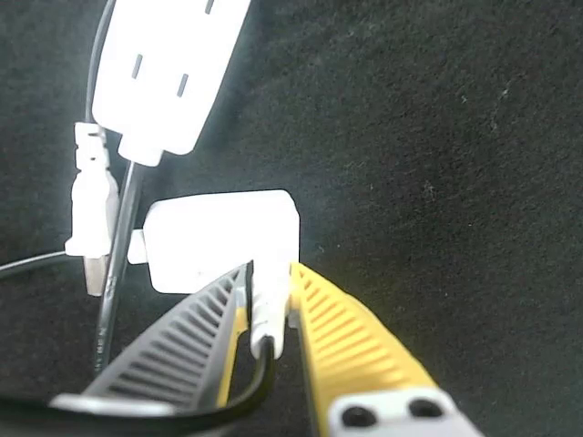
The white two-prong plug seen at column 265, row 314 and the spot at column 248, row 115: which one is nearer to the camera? the white two-prong plug seen at column 265, row 314
